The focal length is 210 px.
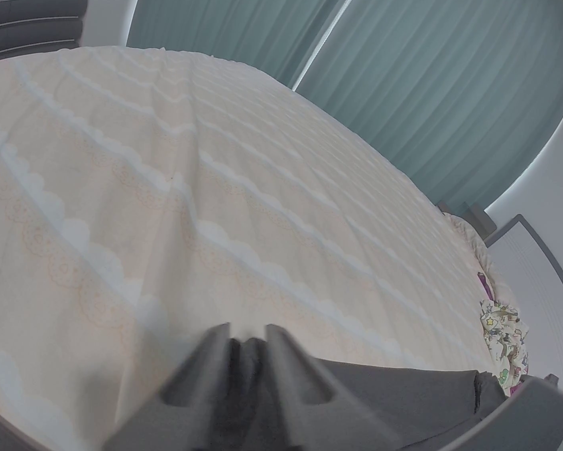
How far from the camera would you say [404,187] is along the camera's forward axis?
795 mm

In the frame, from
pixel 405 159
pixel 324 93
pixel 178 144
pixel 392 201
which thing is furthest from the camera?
pixel 405 159

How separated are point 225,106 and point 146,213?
0.922 ft

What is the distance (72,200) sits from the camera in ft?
0.296

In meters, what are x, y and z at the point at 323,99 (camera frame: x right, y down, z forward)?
(0.302, -0.828, 1.255)

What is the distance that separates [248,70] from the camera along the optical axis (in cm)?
78.3

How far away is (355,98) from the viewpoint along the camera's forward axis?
1.209 metres

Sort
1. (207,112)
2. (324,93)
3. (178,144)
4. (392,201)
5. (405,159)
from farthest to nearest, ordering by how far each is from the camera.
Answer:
(405,159)
(324,93)
(392,201)
(207,112)
(178,144)

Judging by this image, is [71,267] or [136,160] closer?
[71,267]

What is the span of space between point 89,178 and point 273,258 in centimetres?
15.2

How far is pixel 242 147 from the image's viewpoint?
247mm

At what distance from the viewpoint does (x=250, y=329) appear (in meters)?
0.115

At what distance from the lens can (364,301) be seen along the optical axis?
0.632ft

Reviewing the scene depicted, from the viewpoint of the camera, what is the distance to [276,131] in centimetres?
35.7

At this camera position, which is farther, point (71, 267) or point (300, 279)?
point (300, 279)

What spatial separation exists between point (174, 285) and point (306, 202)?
0.589 feet

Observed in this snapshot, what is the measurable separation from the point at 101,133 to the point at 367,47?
1.504 metres

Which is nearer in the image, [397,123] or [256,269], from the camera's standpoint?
[256,269]

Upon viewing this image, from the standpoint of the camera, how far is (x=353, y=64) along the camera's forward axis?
1081 millimetres

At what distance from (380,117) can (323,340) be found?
1.505m

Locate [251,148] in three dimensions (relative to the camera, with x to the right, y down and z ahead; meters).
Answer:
(-0.038, -0.101, 0.259)

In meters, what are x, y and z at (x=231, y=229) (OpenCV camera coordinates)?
(-0.038, 0.003, 0.155)

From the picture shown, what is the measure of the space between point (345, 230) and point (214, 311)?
0.195 m
